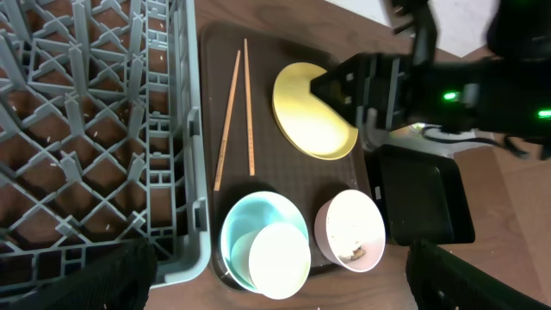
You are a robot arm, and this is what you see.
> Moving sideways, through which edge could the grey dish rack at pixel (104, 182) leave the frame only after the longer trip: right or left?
right
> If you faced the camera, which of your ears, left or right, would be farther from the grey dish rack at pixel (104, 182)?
left
